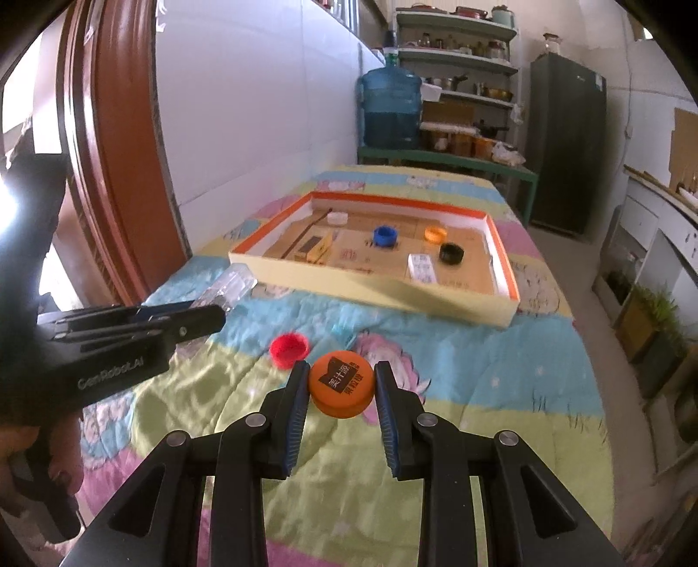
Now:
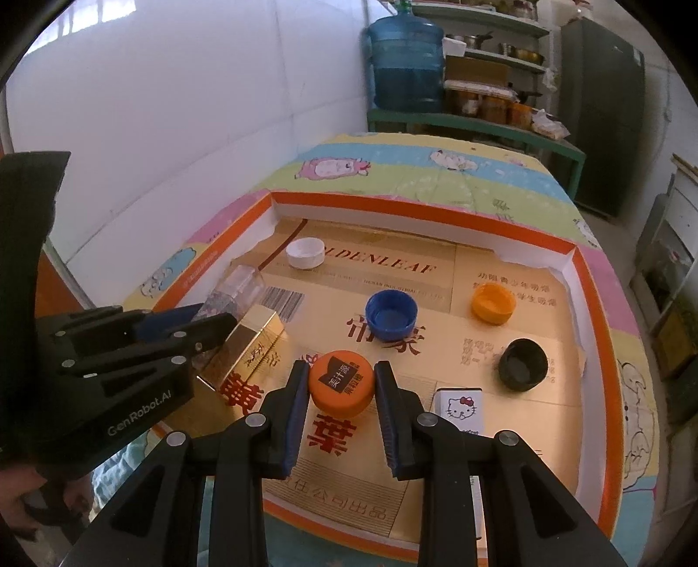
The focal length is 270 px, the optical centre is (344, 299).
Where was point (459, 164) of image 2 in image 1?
[425, 184]
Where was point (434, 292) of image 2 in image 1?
[406, 233]
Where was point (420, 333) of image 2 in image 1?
[400, 244]
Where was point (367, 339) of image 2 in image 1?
[375, 246]
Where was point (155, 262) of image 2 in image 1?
[228, 226]
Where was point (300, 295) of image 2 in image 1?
[338, 233]
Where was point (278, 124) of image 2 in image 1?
[300, 152]
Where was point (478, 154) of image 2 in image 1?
[440, 178]
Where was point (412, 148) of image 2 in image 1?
[393, 174]
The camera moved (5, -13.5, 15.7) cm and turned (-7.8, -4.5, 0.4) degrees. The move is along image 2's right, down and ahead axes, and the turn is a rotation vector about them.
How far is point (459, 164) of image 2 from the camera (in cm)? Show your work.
Match in image 1: (425, 184)
Lens distortion: too large to triangulate
Depth ≈ 37.5 cm
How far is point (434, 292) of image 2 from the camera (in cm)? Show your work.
Match in image 1: (406, 233)
Lens distortion: small
Without the rotation = (406, 233) rotated by (7.8, 4.5, -0.4) degrees = (432, 190)
Parallax in y = 190 - 292 = -102 px
Pixels from centre = 190 - 299 = -109 px
Depth = (focal length · move down - pixels from centre · move ahead) / parallax = (270 · (-13.5) - (-109) · 15.7) / (-102) = (-3645 - (-1711.3)) / (-102) = -1933.7 / (-102) = 19.0 cm
